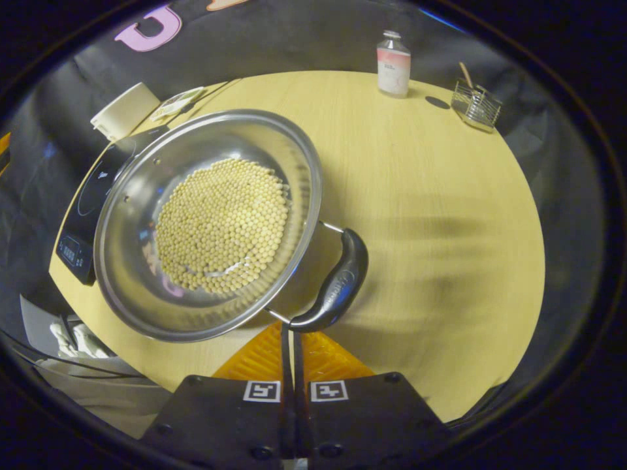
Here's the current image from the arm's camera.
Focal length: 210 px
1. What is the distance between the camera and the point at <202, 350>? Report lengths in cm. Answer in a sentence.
In this image, the depth of the point at <202, 350> is roughly 17.8 cm.
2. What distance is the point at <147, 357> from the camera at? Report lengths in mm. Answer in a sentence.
From the lens, the point at <147, 357> is about 171 mm away.
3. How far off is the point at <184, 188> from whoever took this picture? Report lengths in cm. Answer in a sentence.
The range from the camera to the point at <184, 188> is 25.0 cm.
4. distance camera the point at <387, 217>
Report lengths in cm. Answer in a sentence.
In this image, the depth of the point at <387, 217> is roughly 21.9 cm.
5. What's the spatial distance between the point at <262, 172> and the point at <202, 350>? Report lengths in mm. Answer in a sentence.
The 3D distance between the point at <262, 172> and the point at <202, 350> comes to 251 mm.
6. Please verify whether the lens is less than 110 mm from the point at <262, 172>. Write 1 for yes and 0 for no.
0
